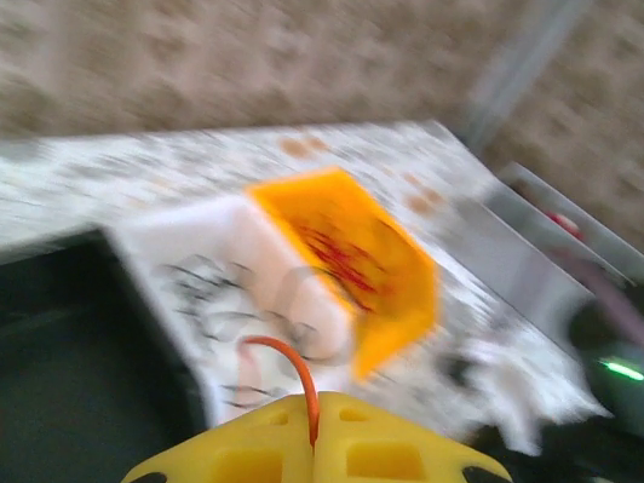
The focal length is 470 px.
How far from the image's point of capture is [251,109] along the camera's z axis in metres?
0.596

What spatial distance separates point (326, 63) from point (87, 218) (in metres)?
0.352

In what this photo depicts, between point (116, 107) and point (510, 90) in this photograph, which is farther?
point (510, 90)

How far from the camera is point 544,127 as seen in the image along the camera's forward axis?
771 millimetres

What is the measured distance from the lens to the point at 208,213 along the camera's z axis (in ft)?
1.233

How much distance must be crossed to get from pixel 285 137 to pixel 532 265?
13.31 inches

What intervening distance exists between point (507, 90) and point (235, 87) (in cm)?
48.3

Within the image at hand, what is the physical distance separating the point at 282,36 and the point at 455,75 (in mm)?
338

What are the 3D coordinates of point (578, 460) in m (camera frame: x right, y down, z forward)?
(0.146, 0.125, 0.272)

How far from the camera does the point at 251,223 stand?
39.0 centimetres

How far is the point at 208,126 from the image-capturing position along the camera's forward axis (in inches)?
22.88

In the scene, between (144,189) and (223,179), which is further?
(223,179)

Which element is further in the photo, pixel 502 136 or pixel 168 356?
pixel 502 136

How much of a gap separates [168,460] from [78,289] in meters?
0.314

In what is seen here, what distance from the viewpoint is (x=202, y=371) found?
277mm

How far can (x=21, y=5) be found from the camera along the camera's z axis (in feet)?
1.266

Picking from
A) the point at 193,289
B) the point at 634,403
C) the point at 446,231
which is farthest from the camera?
the point at 446,231

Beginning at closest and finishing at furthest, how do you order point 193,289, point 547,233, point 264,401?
point 264,401
point 193,289
point 547,233

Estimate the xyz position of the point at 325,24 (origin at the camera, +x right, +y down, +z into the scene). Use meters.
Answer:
(0.003, -0.256, 0.557)

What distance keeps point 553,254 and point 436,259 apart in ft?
0.463

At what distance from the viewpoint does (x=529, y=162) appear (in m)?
0.800

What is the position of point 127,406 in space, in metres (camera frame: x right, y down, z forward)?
(-0.135, 0.114, 0.320)

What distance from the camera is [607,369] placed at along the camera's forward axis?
0.232 m
